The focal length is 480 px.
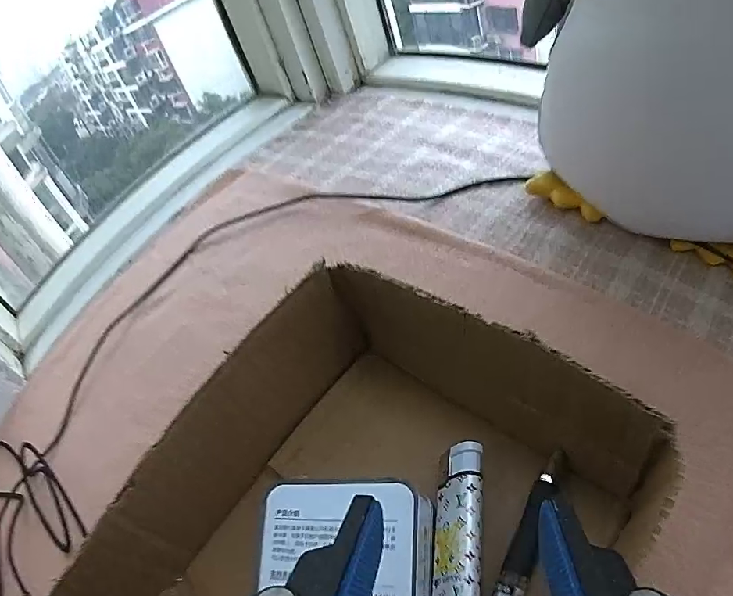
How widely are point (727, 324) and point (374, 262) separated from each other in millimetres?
211

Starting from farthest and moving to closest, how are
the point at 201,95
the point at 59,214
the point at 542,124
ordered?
1. the point at 201,95
2. the point at 59,214
3. the point at 542,124

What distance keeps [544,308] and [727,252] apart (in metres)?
0.12

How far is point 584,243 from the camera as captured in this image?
0.27 m

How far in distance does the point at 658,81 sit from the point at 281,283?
25.3 cm

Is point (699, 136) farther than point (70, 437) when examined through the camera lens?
No

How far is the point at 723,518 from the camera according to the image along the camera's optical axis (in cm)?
14.3

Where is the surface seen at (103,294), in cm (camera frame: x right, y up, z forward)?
(-24.9, 1.4, 40.8)

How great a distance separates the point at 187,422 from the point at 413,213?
8.06 inches

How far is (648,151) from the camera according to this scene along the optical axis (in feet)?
0.70

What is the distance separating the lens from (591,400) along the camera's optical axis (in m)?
0.14

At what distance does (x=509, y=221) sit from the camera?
298mm

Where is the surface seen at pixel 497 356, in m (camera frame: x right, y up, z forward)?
(0.048, -0.021, 0.172)

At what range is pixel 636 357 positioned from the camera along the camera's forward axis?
0.21 m

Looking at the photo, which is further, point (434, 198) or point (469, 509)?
point (434, 198)

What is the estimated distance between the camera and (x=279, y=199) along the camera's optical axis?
1.290 ft

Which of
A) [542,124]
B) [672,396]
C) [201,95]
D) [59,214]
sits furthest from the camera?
[201,95]

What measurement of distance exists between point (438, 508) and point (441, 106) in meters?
0.37

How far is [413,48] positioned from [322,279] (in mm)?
382

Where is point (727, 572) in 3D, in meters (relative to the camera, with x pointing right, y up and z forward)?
(0.140, -0.105, 0.128)

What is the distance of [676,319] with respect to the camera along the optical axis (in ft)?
0.70

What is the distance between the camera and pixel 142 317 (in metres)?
0.36

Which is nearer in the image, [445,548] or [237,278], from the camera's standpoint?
[445,548]
